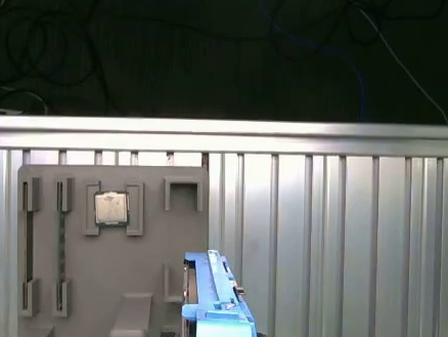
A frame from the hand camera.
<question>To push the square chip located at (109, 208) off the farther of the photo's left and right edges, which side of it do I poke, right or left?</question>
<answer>left</answer>
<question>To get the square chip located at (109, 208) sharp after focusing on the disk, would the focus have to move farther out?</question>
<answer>yes</answer>
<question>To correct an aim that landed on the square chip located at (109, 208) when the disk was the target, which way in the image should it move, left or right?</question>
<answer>right</answer>
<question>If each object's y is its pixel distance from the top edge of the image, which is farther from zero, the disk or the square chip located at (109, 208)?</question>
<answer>the disk</answer>
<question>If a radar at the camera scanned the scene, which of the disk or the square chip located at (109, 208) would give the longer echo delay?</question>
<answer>the square chip</answer>
